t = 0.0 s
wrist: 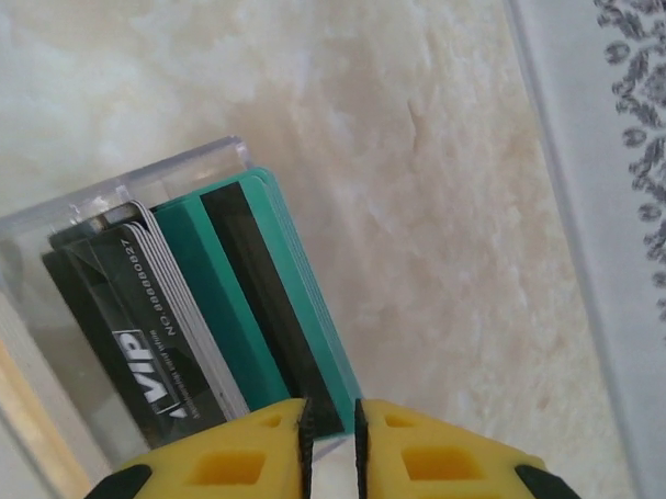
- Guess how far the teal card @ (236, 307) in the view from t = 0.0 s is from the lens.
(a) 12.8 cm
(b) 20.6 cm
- (a)
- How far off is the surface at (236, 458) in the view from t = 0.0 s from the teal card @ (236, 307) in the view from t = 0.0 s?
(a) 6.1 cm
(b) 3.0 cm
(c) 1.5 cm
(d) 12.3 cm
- (a)
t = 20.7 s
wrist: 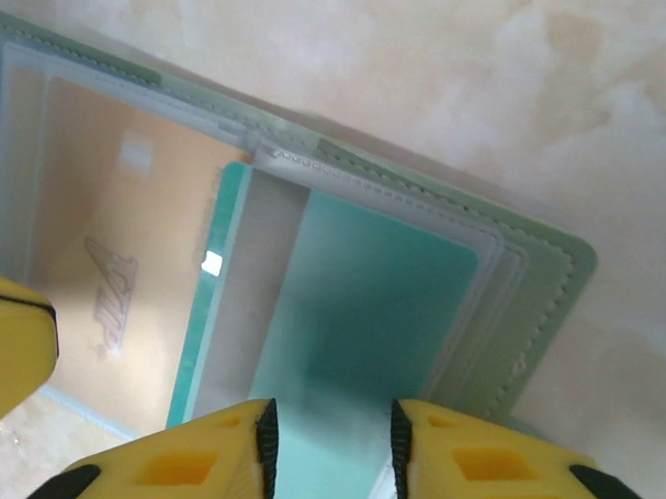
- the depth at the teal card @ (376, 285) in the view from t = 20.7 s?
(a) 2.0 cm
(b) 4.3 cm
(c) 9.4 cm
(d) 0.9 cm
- (c)
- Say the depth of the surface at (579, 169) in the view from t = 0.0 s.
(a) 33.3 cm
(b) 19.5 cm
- (a)
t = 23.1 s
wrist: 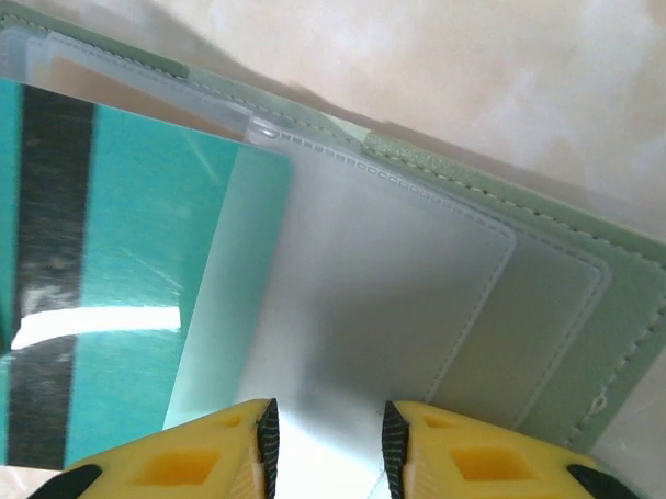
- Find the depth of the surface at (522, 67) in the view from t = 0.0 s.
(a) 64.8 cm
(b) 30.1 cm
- (b)
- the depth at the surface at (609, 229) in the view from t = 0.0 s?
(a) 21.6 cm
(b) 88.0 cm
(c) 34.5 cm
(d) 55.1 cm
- (c)
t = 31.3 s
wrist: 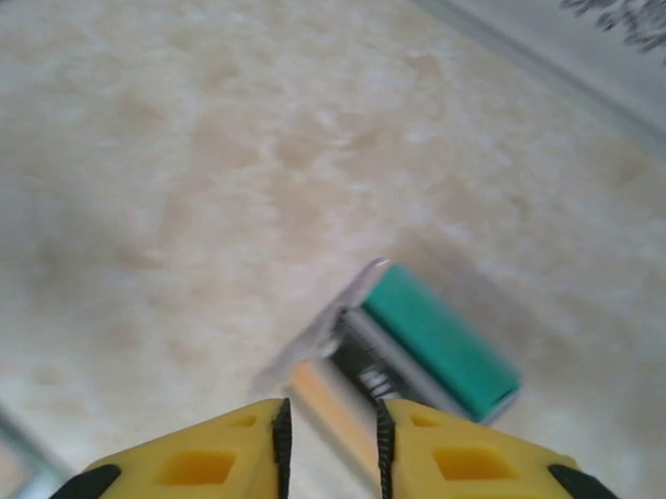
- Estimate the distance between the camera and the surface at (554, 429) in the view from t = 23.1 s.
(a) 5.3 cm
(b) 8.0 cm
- (b)
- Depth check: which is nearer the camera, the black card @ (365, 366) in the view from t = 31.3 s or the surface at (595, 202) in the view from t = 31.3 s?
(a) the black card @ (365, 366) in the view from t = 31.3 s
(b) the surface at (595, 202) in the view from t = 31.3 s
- (a)
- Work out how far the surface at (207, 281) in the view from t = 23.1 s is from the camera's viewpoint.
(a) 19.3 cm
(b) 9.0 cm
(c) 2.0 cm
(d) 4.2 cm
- (b)
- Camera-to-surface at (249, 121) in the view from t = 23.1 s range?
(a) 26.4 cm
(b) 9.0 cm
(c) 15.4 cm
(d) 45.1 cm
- (b)
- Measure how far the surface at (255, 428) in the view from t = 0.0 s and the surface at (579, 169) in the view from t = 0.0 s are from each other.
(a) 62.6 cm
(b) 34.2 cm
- (b)
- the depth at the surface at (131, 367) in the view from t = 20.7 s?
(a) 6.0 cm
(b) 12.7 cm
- (b)
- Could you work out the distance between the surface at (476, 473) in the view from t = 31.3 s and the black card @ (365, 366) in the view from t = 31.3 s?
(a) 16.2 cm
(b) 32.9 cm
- (a)
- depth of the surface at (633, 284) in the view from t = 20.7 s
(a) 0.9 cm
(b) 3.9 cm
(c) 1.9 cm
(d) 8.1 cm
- (d)
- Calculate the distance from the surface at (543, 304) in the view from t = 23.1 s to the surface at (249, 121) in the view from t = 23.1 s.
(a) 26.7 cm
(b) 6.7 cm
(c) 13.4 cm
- (b)
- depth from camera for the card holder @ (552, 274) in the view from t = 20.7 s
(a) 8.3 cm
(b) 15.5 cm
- (a)
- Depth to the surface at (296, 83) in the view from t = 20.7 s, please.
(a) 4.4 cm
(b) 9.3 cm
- (b)
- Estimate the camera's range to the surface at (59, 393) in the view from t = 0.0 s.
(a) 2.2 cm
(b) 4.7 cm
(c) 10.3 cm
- (c)
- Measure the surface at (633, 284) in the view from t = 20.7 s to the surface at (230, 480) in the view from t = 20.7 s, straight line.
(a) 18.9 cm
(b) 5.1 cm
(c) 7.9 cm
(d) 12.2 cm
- (c)
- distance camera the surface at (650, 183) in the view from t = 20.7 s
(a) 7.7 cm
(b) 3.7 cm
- (a)
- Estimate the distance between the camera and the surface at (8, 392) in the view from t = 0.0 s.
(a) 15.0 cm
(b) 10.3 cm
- (b)
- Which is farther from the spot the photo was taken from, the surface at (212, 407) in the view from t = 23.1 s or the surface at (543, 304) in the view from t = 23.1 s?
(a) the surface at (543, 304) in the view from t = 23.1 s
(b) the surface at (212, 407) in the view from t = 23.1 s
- (b)
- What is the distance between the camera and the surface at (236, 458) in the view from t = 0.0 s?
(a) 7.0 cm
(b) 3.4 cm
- (a)
